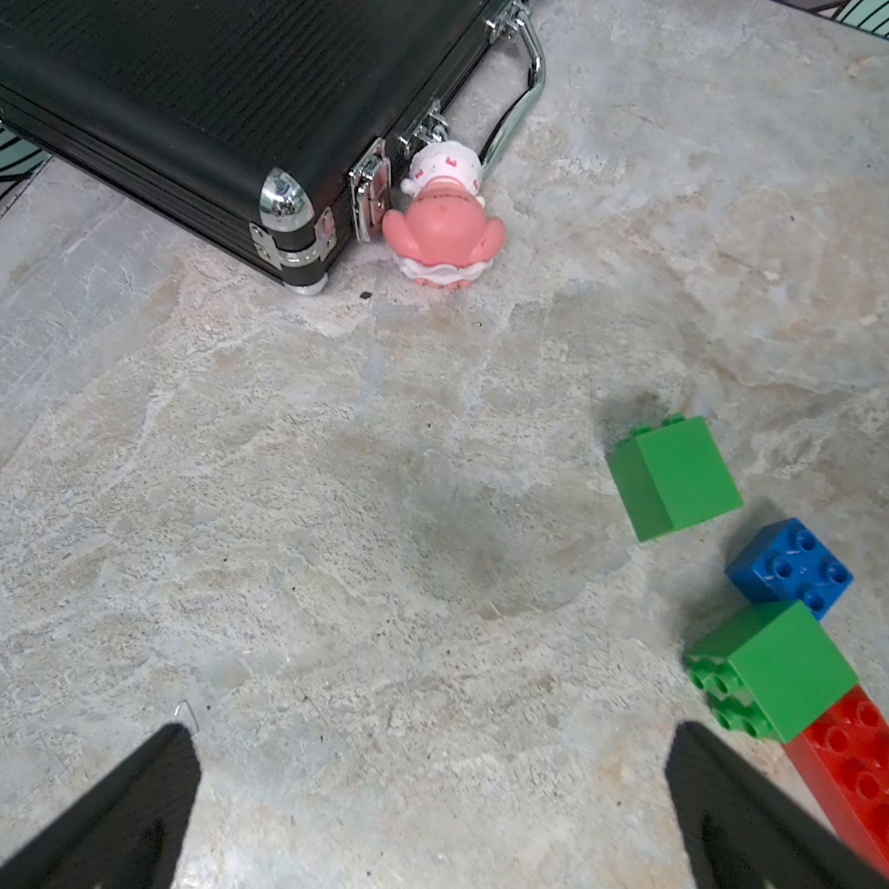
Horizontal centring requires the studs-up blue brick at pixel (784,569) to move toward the left.
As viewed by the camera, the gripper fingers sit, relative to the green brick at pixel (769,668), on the left.
